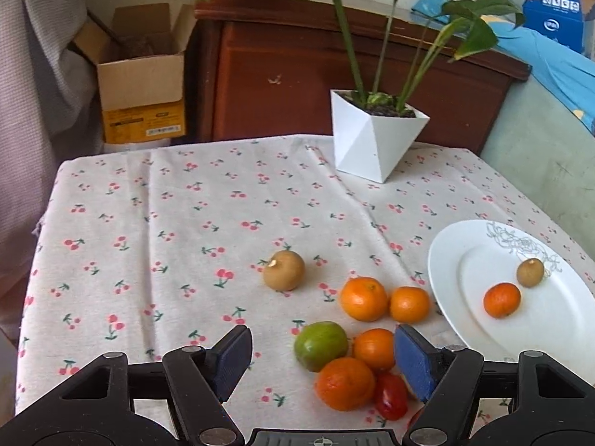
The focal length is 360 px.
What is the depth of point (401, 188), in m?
0.407
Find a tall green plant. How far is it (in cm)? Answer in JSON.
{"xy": [380, 101], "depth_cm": 36.6}
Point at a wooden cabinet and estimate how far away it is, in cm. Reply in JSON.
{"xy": [323, 72], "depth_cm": 38.2}
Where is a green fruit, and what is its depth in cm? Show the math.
Location: (322, 345)
Endpoints: (296, 358), (344, 329)
Apparent size = √((344 − 296)² + (358 − 329)²) = 56 px
Real size ≈ 3.3 cm
Distance from the camera = focal length × real size / apparent size = 360 × 3.3 / 56 = 21.2 cm
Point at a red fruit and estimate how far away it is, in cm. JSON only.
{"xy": [390, 396], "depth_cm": 19.4}
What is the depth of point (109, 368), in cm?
8.0
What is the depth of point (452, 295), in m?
0.274
